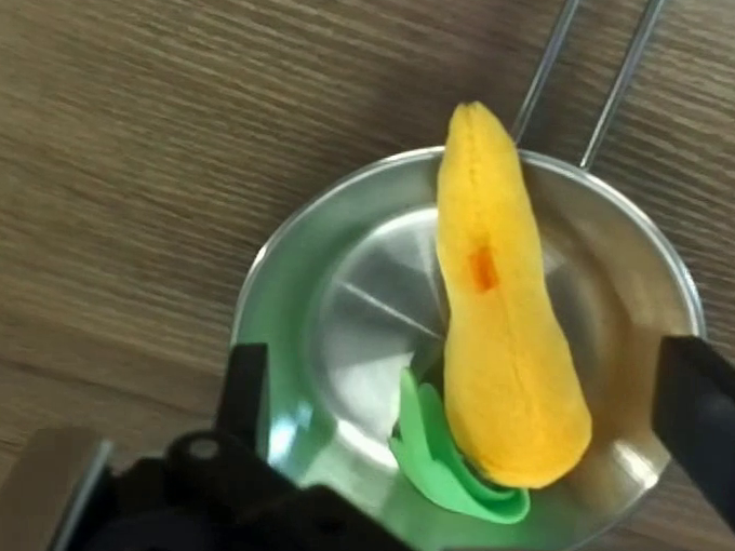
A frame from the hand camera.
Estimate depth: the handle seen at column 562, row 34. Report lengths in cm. 21.9 cm.
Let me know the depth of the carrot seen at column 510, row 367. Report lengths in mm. It's 198 mm away.
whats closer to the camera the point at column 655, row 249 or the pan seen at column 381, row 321 I'd say the point at column 655, row 249.
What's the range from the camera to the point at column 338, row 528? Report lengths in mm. 90 mm or so.
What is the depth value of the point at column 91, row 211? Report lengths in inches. Looks like 10.0 in.
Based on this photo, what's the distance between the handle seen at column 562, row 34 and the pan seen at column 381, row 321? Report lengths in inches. I'd say 3.9 in.
